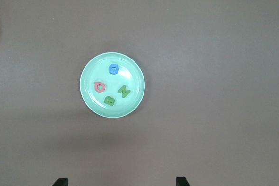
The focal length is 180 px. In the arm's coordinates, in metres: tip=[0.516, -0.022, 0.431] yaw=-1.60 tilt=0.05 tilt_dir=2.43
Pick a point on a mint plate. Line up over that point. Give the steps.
Mint plate: at (133, 76)
Where the gripper would land: (134, 111)
Error right in the picture: about 0.000 m
Error up in the picture: about 0.111 m
Picture right, in the arm's axes = (cos(yaw), sin(yaw)) = (cos(-1.60), sin(-1.60)) = (-0.029, -1.000)
Picture up, in the arm's axes = (-sin(yaw), cos(yaw)) = (1.000, -0.029)
Move = error right * picture right + error up * picture up = 0.000 * (-0.029, -1.000) + 0.111 * (1.000, -0.029) = (0.111, -0.003) m
Goal = tip + move = (0.516, -0.022) + (0.111, -0.003) = (0.627, -0.025) m
Distance to move = sqrt(0.111^2 + (-0.003)^2) = 0.111 m
Lined up before the move (within 0.02 m)? 0.111 >= 0.02, so no
